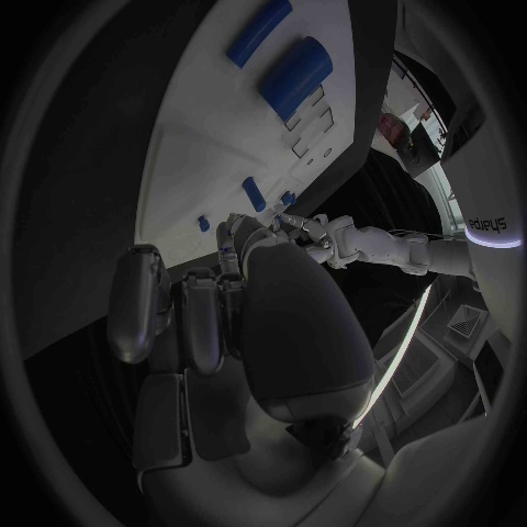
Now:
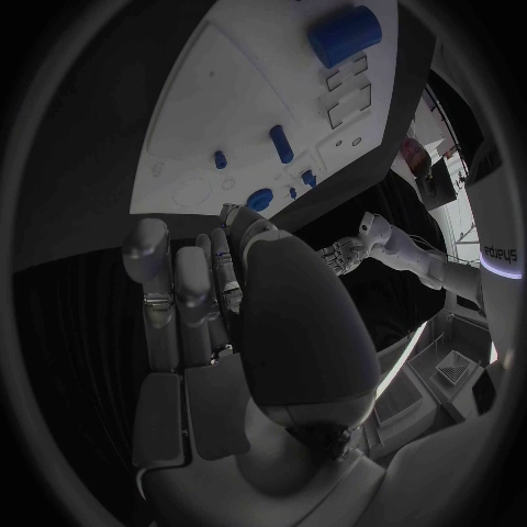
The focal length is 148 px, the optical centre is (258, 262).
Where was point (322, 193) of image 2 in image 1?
[304, 198]
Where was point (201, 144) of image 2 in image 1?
[184, 218]
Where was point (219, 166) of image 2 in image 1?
[203, 230]
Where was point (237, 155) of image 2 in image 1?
[217, 211]
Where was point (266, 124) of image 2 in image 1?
[237, 181]
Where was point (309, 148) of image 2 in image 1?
[282, 176]
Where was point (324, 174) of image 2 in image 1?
[302, 187]
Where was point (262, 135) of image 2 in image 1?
[236, 189]
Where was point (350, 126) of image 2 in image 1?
[318, 144]
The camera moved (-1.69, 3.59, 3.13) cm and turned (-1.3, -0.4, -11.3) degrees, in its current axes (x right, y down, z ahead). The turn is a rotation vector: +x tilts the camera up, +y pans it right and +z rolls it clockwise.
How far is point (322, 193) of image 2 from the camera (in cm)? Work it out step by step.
In image 1: (304, 198)
Lens distortion: too large to triangulate
Depth by eye ~ 44.2 cm
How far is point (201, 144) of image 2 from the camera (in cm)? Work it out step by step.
In image 1: (184, 218)
Lens distortion: too large to triangulate
Depth by eye ~ 12.7 cm
